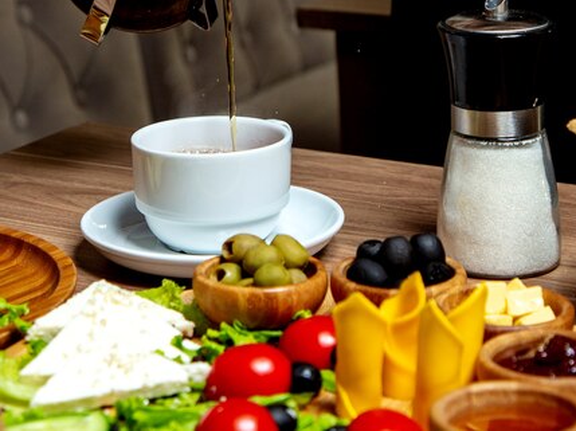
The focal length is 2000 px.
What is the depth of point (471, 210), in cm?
116.5
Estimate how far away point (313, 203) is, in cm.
126.9
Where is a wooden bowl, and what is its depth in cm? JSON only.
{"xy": [510, 407], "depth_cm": 91.9}
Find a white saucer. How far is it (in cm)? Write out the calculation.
Pixel: (168, 263)
Endpoints: (87, 239), (343, 220)
Span in the image = √((343 - 87)² + (239 - 220)²) = 257 px
Real span ≈ 15.6 cm
Distance from the camera = focal length · real span / span in the image = 2000 · 15.6 / 257 = 121.4 cm
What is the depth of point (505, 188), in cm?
116.1
